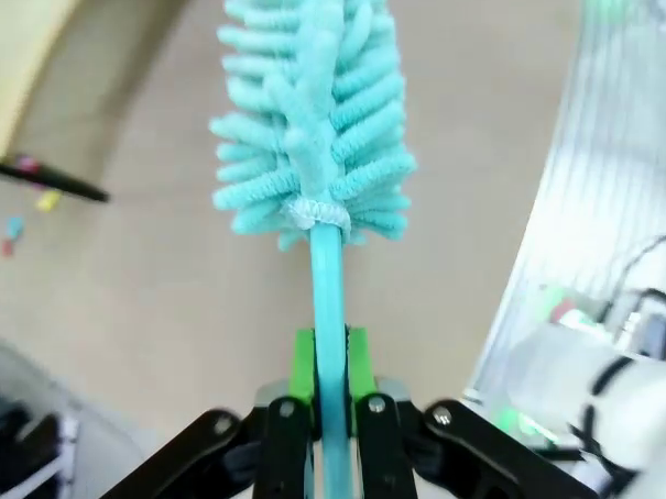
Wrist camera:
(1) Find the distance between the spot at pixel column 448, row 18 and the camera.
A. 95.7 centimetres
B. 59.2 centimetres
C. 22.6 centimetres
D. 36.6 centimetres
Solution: D
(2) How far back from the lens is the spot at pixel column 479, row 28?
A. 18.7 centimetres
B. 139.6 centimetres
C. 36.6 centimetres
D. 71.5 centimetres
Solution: C
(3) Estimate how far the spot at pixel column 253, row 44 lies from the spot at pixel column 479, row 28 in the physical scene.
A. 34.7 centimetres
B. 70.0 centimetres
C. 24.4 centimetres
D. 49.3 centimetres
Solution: A
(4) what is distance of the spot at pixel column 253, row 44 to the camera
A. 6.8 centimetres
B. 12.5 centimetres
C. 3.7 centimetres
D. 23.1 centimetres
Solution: B
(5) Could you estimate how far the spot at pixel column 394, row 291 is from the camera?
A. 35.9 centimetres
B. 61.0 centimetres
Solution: A
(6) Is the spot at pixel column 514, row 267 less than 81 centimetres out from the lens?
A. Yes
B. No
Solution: A
